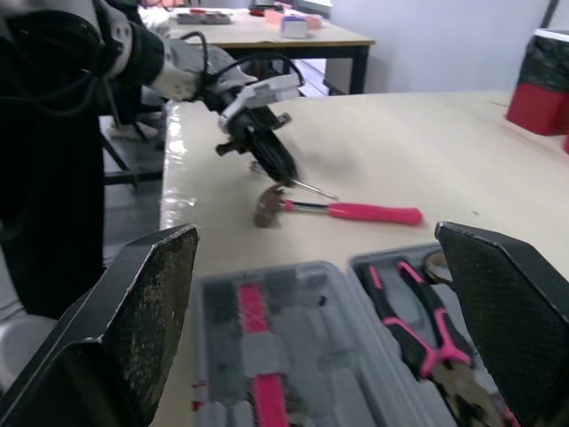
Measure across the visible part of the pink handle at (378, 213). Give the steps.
True size ≈ 10.0 cm
Opposite edges: (328, 210), (422, 217)
Size in the image = √((422 - 328)² + (217 - 210)²) = 94 px
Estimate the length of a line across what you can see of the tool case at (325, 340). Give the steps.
True size ≈ 16.7 cm
Opposite edges: (194, 346), (433, 336)
Size in the image = √((433 - 194)² + (346 - 336)²) = 239 px
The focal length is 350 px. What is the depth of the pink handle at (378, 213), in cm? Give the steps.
Distance from the camera = focal length · true size / size in the image = 350 · 10.0 / 94 = 37.2 cm
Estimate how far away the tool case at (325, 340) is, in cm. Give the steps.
Distance from the camera = focal length · true size / size in the image = 350 · 16.7 / 239 = 24.5 cm
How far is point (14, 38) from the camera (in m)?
0.28
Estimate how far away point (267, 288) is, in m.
0.28
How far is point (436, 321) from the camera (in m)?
0.25
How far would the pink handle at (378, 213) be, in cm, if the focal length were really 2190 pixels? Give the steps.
Distance from the camera = focal length · true size / size in the image = 2190 · 10.0 / 94 = 233.0 cm
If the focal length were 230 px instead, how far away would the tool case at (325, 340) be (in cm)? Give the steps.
Distance from the camera = focal length · true size / size in the image = 230 · 16.7 / 239 = 16.1 cm
